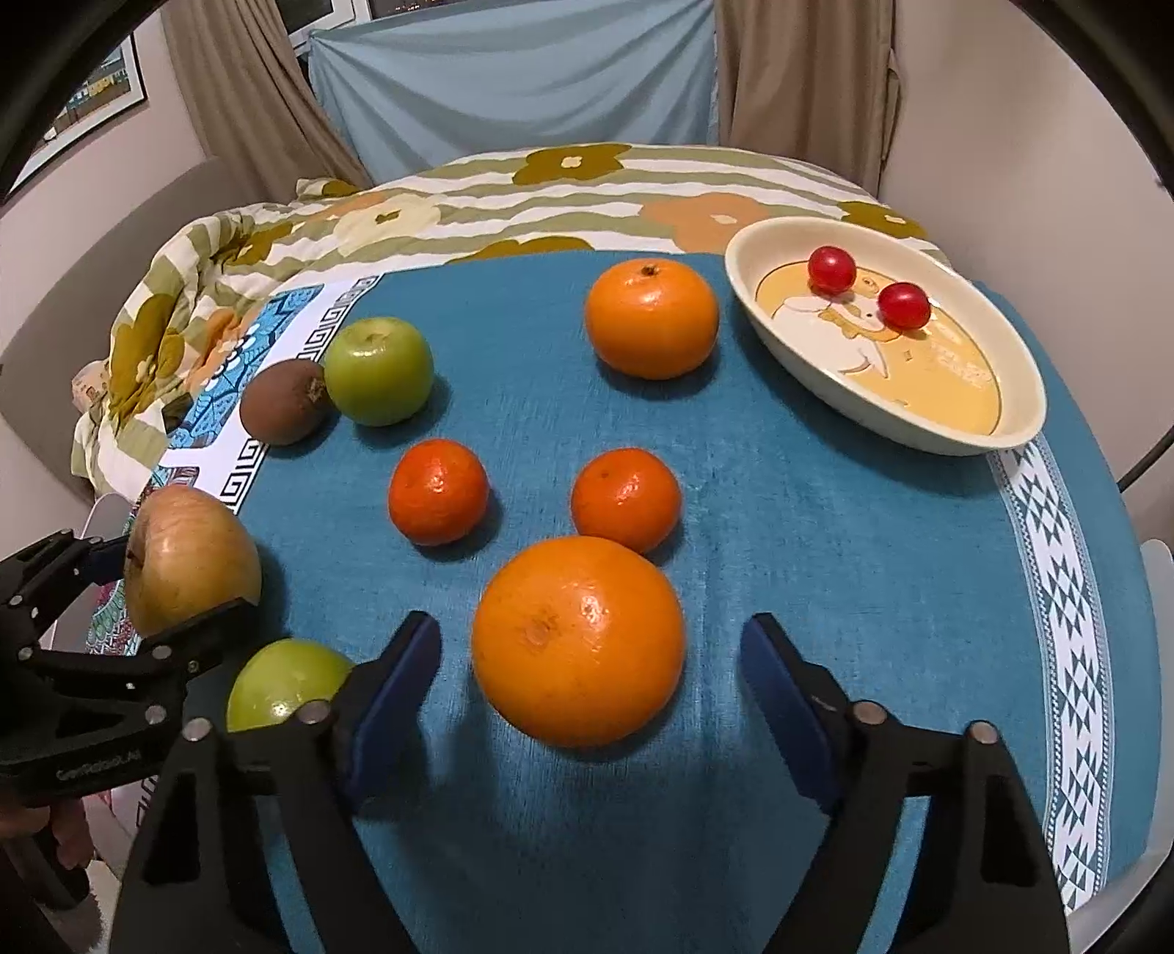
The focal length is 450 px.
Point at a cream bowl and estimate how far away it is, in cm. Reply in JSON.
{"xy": [891, 373], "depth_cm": 18.7}
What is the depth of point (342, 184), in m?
1.09
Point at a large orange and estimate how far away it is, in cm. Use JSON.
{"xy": [580, 639], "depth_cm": 9.9}
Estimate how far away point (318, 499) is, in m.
0.18
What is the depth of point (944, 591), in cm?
13.3
